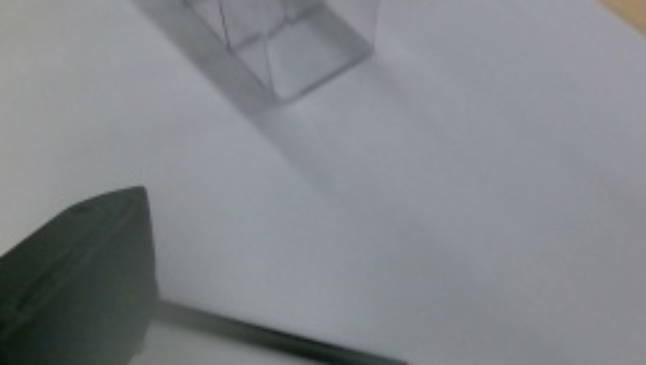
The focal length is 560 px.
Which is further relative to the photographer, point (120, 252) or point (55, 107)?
point (55, 107)

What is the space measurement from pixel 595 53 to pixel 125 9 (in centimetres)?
24.0

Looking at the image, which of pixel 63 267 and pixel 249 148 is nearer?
pixel 63 267

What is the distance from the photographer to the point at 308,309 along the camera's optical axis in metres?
0.210

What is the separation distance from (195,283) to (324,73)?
11.0 cm

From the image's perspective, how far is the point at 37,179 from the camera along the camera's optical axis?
0.791ft

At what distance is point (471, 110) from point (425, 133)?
26 mm

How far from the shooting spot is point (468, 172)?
9.37 inches

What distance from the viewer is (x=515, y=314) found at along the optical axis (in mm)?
206

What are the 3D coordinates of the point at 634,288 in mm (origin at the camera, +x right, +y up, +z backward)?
(121, -41, -210)

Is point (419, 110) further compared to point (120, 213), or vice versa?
point (419, 110)

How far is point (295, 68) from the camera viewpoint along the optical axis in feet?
0.805

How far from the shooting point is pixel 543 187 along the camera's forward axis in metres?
0.233

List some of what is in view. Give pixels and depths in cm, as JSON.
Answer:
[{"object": "brush", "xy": [363, 363], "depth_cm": 19.5}]

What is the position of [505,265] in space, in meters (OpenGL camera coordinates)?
(0.072, -0.032, -0.216)

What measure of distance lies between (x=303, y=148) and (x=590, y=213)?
0.409 feet

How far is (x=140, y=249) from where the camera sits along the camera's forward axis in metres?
0.085

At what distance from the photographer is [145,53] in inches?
10.88
